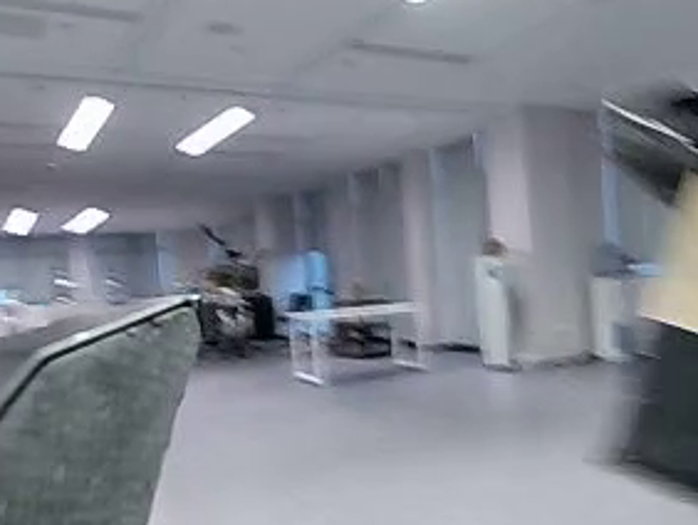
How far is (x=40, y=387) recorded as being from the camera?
0.073m

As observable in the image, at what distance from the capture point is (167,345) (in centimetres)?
9.6

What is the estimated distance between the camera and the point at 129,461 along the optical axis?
0.286ft

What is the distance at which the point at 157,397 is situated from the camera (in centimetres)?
9.3

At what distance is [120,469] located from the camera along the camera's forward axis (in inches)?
3.36

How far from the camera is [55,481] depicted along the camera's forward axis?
75mm

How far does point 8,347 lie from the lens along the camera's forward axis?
76mm
